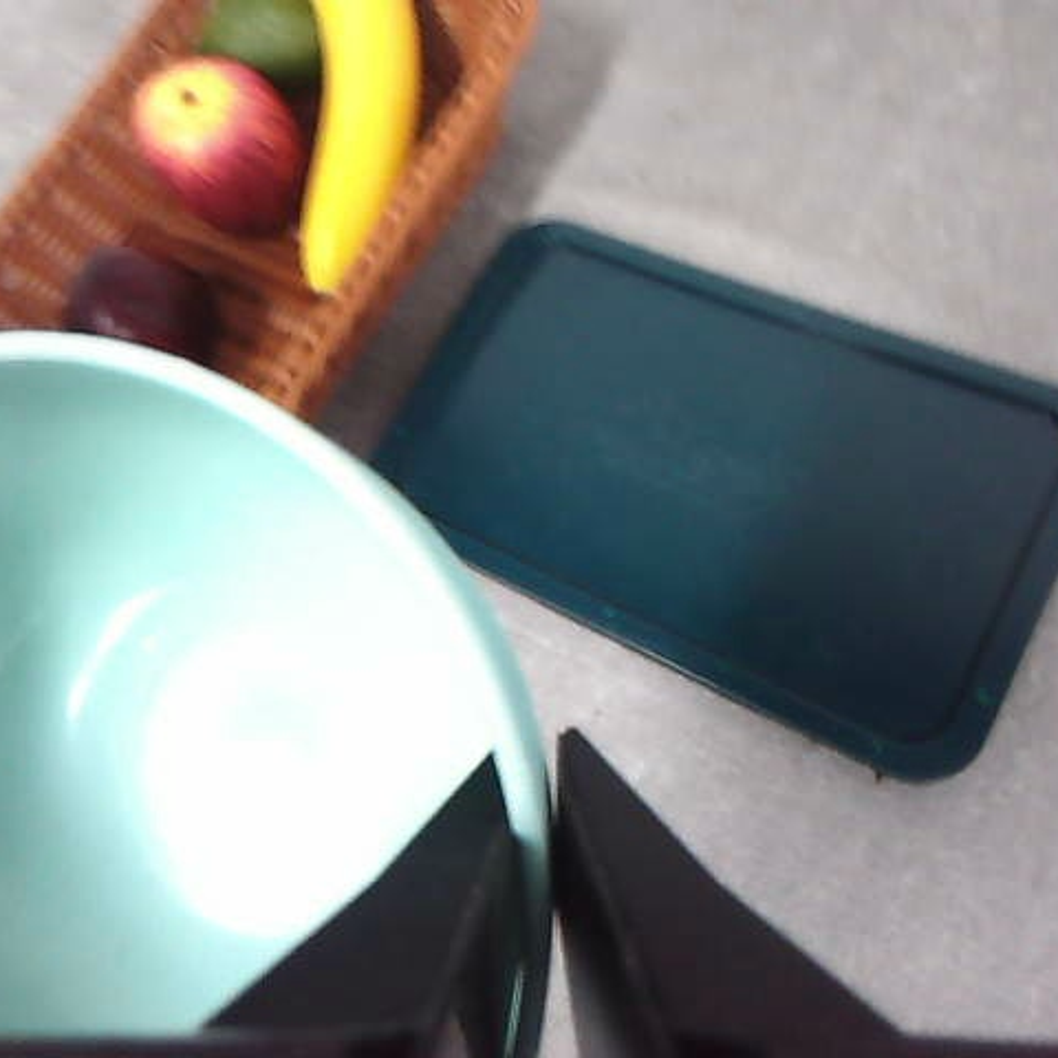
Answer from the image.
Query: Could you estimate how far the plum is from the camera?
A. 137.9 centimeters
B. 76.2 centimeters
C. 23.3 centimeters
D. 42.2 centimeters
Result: D
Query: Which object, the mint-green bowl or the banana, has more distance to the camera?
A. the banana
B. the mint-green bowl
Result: A
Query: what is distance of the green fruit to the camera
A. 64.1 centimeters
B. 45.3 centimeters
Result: B
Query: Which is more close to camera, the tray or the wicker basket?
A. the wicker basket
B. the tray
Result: B
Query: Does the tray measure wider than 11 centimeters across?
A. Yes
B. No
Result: A
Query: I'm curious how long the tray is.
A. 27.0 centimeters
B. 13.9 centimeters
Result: A
